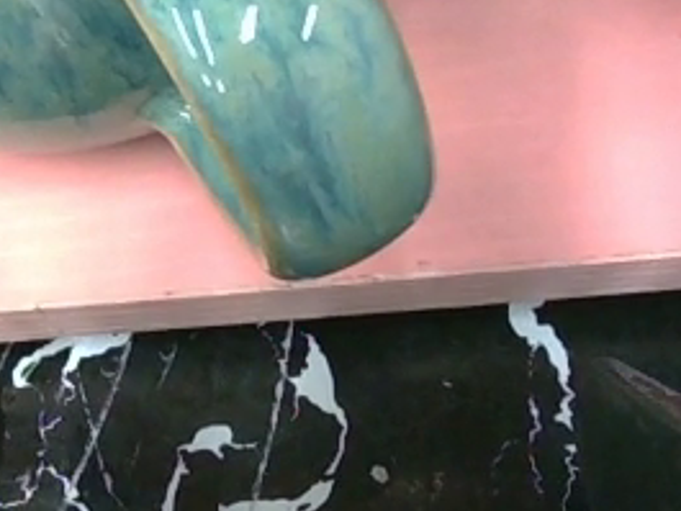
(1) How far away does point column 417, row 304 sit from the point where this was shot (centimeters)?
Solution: roughly 15.9 cm
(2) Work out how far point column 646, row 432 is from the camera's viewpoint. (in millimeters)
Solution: roughly 120 mm
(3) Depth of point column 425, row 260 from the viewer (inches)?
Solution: roughly 5.9 in
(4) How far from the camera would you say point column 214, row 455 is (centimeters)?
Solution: roughly 16.8 cm
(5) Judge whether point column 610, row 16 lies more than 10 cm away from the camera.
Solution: yes
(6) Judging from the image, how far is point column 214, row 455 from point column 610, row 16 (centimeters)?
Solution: roughly 9.7 cm
